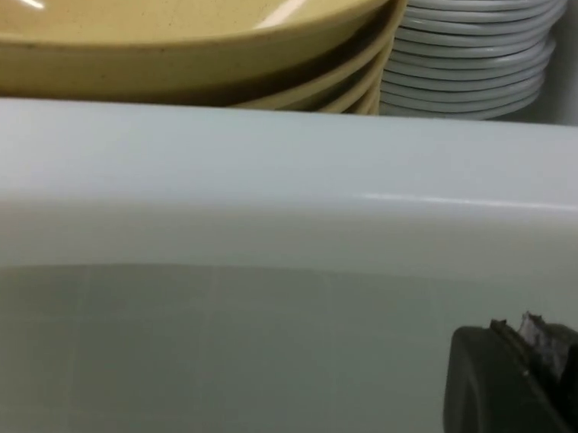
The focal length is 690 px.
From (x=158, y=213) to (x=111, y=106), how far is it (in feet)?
0.09

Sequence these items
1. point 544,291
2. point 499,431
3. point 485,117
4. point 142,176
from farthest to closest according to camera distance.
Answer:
point 485,117
point 544,291
point 142,176
point 499,431

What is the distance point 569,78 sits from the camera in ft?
1.25

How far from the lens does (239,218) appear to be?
0.406 feet

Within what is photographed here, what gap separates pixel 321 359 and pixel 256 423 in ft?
0.16

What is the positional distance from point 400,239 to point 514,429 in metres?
0.05

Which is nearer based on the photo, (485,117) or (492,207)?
(492,207)

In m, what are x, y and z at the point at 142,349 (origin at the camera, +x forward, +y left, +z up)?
(0.180, 0.039, -0.035)

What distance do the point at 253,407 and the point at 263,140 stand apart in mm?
107

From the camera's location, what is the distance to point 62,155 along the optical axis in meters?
0.12

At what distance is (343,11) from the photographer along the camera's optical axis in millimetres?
172

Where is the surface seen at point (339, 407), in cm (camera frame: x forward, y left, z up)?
(21.2, -1.5, -5.8)

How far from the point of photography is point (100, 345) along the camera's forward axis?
0.18 meters

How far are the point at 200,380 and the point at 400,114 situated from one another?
22.2 centimetres

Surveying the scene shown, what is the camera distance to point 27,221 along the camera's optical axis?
0.12 meters

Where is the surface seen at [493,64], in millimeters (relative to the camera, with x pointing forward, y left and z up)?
(352, -102, 77)

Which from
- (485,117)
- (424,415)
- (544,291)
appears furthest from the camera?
(485,117)

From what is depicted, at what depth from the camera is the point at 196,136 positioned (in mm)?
133

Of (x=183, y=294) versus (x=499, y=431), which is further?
(x=183, y=294)

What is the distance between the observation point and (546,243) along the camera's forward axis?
0.13 meters

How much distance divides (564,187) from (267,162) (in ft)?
0.19

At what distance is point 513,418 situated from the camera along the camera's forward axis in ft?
0.29

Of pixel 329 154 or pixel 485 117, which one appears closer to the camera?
pixel 329 154
